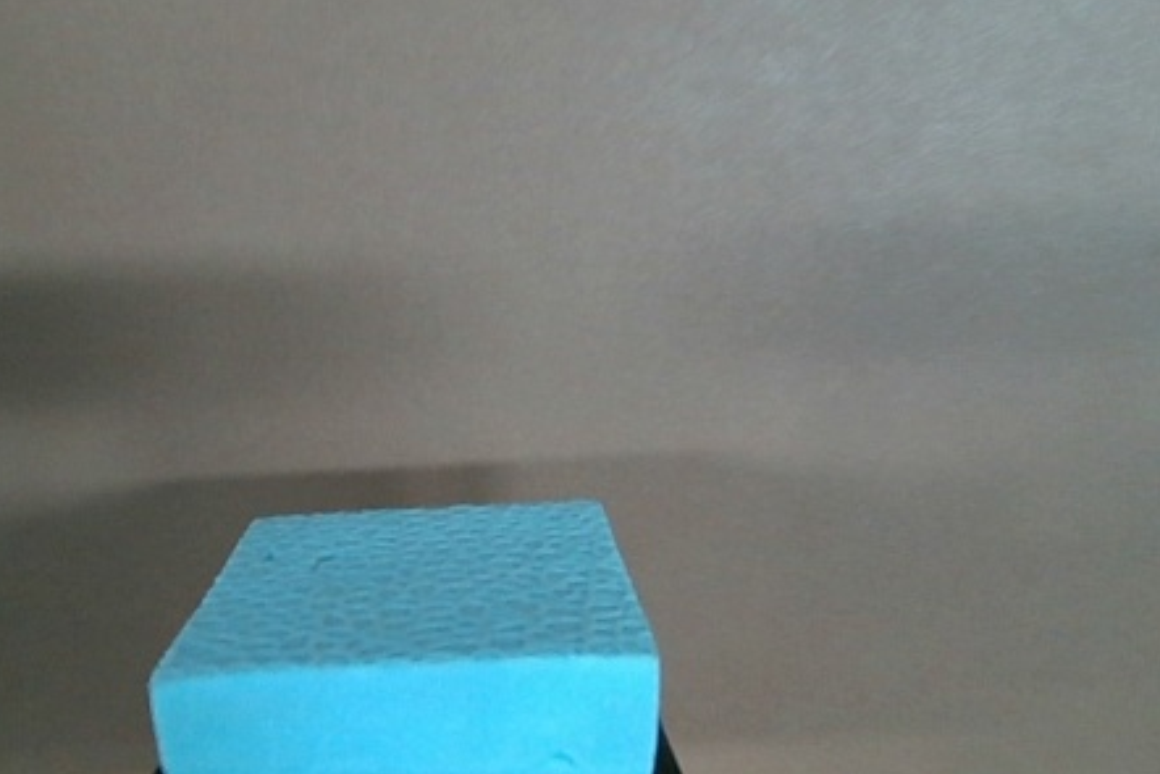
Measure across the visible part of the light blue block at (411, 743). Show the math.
Actual size ≈ 5.7 cm
Edges: (158, 743), (654, 743)
Size in pixels = 654 − 158 = 496 px
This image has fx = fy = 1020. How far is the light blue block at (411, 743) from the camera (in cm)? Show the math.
Depth = focal length × actual size ÷ size in pixels = 1020 × 5.7 ÷ 496 = 11.7 cm
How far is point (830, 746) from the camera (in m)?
0.239
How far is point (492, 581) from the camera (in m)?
0.136
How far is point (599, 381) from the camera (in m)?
0.225
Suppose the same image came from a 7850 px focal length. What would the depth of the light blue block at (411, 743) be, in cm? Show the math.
Depth = focal length × actual size ÷ size in pixels = 7850 × 5.7 ÷ 496 = 90.2 cm
